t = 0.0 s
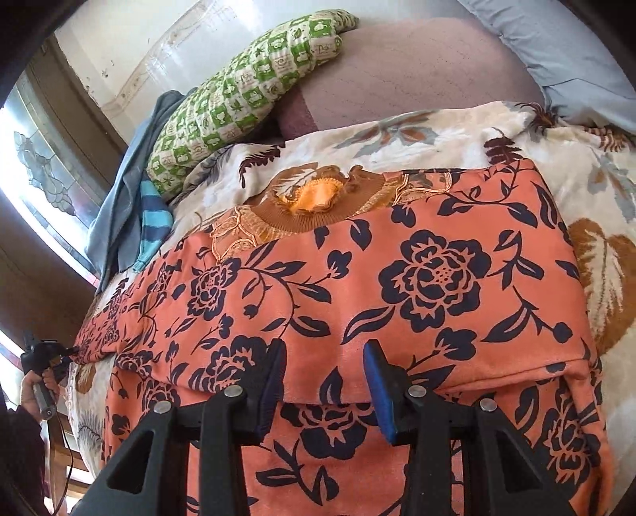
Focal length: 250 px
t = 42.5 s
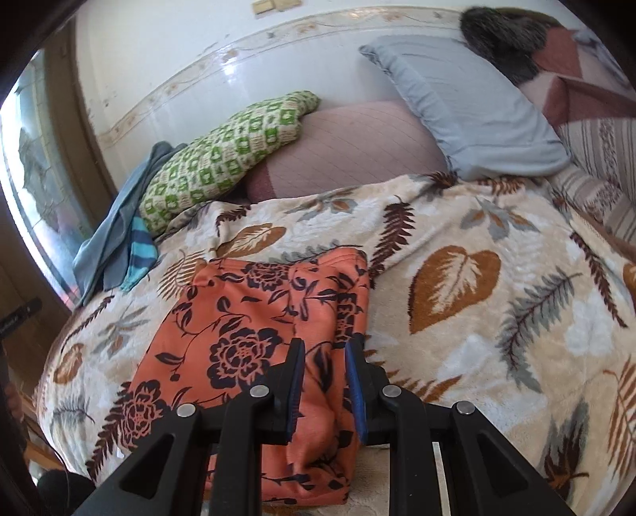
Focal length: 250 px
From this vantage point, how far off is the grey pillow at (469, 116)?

0.355 metres

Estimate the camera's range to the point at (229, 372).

0.188 metres

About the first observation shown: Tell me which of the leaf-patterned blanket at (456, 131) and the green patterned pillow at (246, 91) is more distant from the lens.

The green patterned pillow

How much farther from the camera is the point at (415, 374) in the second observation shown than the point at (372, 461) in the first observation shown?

0.101 metres

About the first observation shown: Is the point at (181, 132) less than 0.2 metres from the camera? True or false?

False

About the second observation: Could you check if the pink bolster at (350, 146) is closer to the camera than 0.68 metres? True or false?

True

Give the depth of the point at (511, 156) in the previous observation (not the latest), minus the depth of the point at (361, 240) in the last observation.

-0.188 metres

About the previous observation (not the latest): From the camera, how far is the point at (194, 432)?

0.063 metres

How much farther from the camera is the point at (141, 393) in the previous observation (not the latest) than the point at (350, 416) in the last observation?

0.041 metres

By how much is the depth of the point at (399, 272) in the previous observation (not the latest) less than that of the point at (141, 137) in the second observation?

0.637 metres

